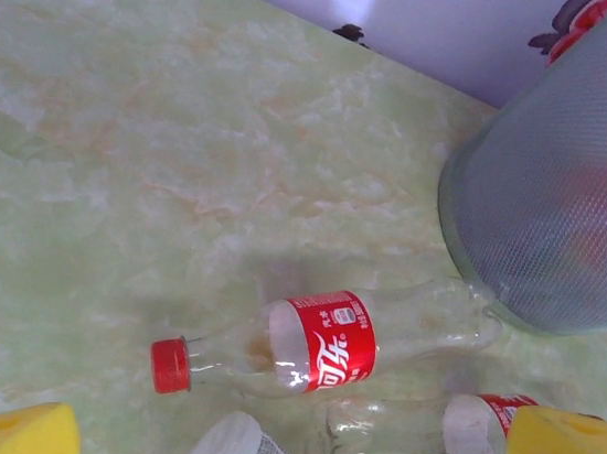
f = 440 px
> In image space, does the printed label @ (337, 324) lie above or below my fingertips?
above
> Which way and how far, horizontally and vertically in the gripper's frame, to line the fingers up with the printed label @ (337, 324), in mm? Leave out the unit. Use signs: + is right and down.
26, 86
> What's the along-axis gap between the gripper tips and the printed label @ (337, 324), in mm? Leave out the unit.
141
